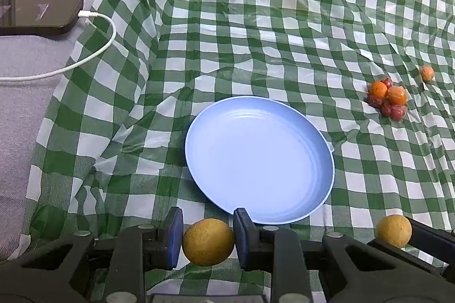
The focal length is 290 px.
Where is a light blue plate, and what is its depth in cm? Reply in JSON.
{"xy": [258, 156], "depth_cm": 38.8}
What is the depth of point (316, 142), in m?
0.396
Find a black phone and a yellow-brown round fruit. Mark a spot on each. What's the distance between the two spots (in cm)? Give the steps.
Black phone: at (21, 16), depth ≈ 26.3 cm
Yellow-brown round fruit: at (208, 242), depth ≈ 12.0 cm
Offset across the image ≈ 28.5 cm
Depth offset = 26.3 - 12.0 = 14.3 cm
Straight-line distance = √(offset across the image² + depth offset²) = √(28.5² + 14.3²) = 31.9 cm
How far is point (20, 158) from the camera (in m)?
0.200
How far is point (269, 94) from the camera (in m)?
0.472
